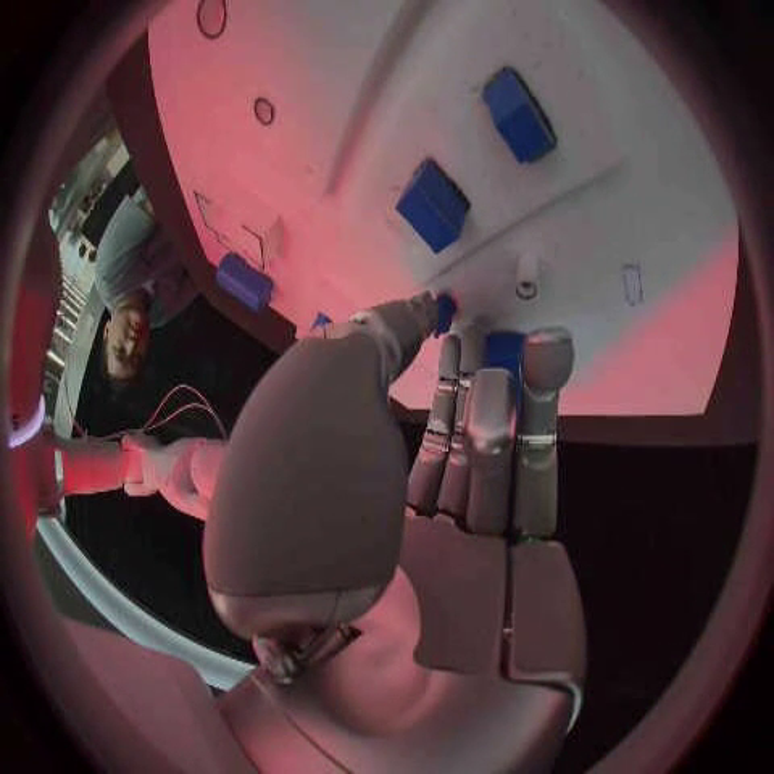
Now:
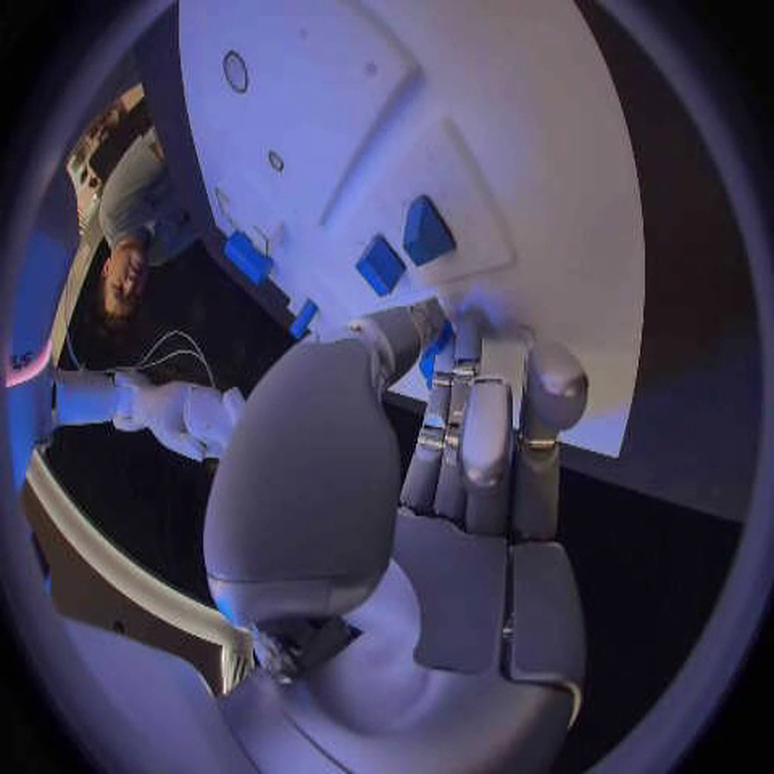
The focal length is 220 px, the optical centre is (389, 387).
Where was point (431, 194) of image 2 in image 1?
[515, 63]
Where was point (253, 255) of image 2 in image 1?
[248, 275]
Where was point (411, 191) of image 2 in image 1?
[483, 67]
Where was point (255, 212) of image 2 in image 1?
[243, 209]
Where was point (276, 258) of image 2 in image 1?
[276, 277]
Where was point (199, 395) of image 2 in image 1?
[207, 449]
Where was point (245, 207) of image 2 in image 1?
[231, 206]
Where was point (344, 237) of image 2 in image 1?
[366, 196]
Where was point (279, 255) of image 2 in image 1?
[279, 270]
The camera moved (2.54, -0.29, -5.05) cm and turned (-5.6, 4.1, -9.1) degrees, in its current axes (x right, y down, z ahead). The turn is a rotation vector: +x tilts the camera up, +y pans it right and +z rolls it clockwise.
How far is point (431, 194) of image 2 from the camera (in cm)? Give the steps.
Same point in image 1: (515, 63)
Lens distortion: too large to triangulate
Depth ≈ 7.3 cm
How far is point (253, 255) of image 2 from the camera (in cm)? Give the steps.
Same point in image 1: (248, 275)
Lens distortion: too large to triangulate
Depth ≈ 22.3 cm
